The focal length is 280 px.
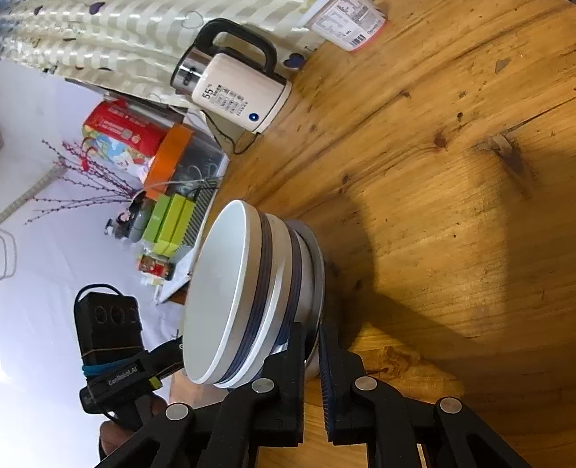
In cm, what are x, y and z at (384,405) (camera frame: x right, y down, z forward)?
(2.6, 4.6, 6.0)

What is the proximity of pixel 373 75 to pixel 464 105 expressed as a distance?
0.15m

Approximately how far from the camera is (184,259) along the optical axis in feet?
2.69

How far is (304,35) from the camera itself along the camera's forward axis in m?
0.51

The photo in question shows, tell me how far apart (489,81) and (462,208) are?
98 mm

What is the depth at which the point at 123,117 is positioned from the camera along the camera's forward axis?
2.511 feet

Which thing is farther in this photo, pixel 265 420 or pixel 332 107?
pixel 332 107

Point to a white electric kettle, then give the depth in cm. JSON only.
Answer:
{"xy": [238, 89], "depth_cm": 49.4}

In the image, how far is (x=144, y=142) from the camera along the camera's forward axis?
31.48 inches

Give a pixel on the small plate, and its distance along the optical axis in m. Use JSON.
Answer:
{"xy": [316, 277], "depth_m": 0.134}

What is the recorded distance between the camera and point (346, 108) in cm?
27.6

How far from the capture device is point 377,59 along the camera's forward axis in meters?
0.26

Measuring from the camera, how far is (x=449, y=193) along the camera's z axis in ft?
0.43

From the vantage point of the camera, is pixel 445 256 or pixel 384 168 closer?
pixel 445 256

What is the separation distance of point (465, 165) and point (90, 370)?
12.96 inches

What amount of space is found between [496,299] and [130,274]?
1.47 m

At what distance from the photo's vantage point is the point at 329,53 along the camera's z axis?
43.5cm

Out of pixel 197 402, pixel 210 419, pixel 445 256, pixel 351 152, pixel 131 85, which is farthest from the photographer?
pixel 131 85

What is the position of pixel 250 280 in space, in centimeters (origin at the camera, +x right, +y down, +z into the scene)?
(-1.6, 2.0, 11.5)
